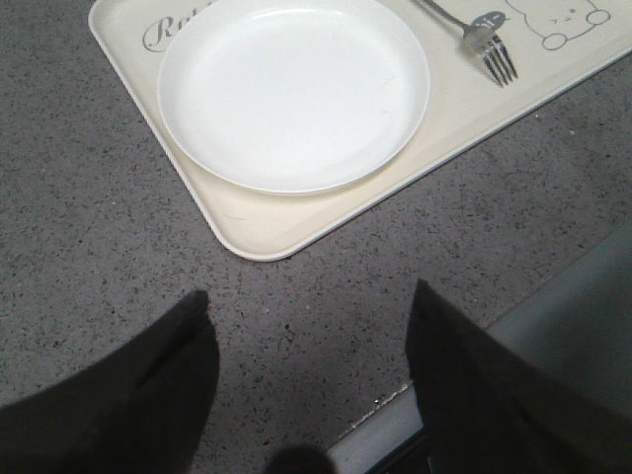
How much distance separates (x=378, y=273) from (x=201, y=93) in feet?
0.59

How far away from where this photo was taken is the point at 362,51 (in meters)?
0.36

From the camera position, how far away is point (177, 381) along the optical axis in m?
0.09

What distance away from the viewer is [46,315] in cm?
28.1

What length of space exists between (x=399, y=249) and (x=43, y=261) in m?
0.22

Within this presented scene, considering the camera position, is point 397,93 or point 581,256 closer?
point 581,256

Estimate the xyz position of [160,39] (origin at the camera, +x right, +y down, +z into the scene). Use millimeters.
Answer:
(-120, -136, 376)

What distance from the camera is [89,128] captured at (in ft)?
1.12

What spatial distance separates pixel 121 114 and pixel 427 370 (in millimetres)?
307

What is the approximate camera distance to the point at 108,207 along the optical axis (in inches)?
12.27

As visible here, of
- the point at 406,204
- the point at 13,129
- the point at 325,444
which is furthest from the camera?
the point at 13,129

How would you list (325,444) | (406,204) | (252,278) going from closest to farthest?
(325,444) < (252,278) < (406,204)

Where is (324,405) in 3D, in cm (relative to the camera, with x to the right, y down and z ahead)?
(0.4, 10.0, 25.6)

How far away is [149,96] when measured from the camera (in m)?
0.35

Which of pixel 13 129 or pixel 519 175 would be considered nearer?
pixel 519 175

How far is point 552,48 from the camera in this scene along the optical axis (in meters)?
0.36

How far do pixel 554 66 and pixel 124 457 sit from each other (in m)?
0.38

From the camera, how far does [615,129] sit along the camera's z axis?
0.33 metres

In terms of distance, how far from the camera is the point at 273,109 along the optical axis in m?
0.34

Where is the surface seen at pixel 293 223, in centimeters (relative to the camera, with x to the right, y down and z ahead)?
(-1.4, 0.5, 30.2)

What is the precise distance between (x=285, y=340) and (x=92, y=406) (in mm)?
207

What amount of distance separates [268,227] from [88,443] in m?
0.24

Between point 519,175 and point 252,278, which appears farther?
point 519,175
